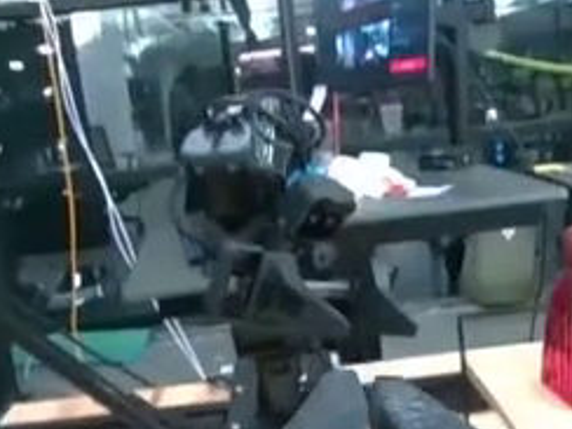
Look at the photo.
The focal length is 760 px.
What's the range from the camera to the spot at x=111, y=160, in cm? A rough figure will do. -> Estimated at 395 centimeters.
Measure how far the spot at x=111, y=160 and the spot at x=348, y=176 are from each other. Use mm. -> Roughly 2686 millimeters.
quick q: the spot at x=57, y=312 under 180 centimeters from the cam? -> no
